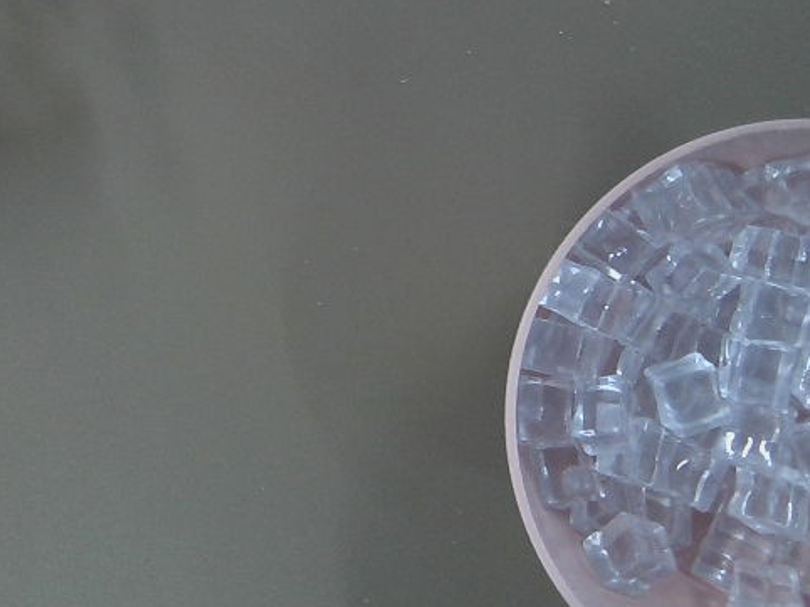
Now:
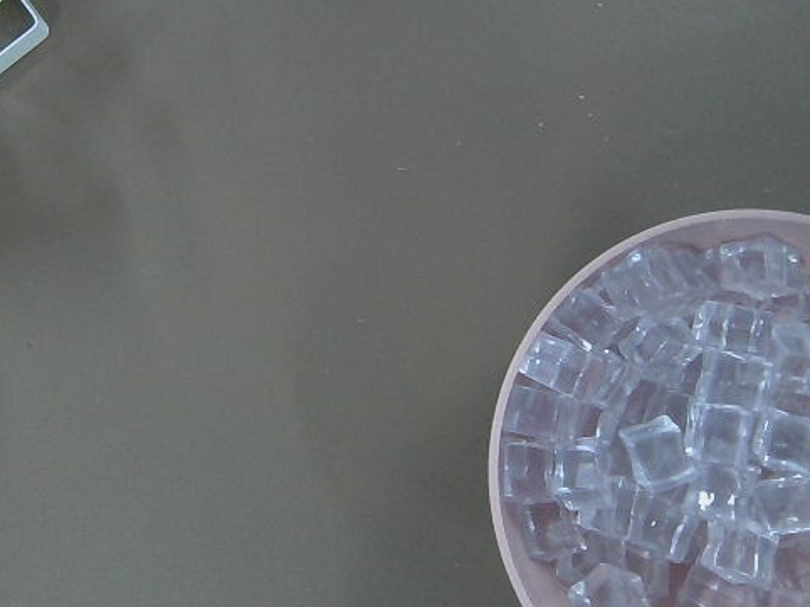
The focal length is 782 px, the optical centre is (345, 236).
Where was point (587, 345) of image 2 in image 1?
[615, 274]
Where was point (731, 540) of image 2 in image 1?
[764, 488]
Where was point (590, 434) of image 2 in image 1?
[612, 372]
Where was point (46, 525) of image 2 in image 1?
[12, 468]
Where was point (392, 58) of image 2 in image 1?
out of view
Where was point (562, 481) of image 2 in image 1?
[581, 424]
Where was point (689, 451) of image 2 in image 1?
[724, 391]
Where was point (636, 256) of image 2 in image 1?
[673, 174]
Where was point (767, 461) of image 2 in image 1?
[809, 403]
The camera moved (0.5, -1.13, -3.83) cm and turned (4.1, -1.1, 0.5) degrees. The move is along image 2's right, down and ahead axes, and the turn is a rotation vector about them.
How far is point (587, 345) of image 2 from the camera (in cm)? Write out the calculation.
Same point in image 1: (615, 274)
Lens distortion: small
Corrected for the turn = (615, 274) rotated by (-4.1, 1.1, -0.5) degrees = (634, 328)
Disparity in x = 634 − 587 = 47 px
Pixels from centre = 634 − 345 = 289 px
Depth = (focal length × move right − pixels from centre × move ahead) / disparity = (782 × 0.5 − 289 × (-3.83)) / 47 = (391 − (-1106.87)) / 47 = 1497.87 / 47 = 31.9 cm
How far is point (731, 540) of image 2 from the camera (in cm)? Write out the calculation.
Same point in image 1: (764, 488)
Lens distortion: small
Corrected for the turn = (764, 488) rotated by (-4.1, 1.1, -0.5) degrees = (797, 551)
Disparity in x = 797 − 731 = 66 px
Pixels from centre = 797 − 345 = 452 px
Depth = (focal length × move right − pixels from centre × move ahead) / disparity = (782 × 0.5 − 452 × (-3.83)) / 66 = (391 − (-1731.16)) / 66 = 2122.16 / 66 = 32.2 cm
